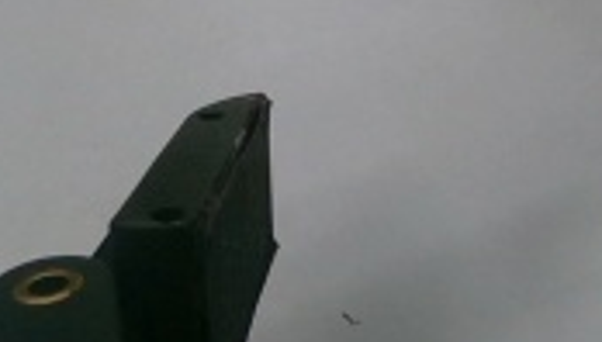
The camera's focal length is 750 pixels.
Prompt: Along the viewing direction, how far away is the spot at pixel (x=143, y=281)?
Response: 75 millimeters

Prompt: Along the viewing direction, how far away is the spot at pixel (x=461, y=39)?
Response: 195 millimeters

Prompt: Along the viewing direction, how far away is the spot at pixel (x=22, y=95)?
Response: 201 millimeters

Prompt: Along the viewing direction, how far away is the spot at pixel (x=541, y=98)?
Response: 182 millimeters

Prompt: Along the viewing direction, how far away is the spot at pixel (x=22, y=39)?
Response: 212 millimeters

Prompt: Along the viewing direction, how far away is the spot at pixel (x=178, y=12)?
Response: 211 millimeters

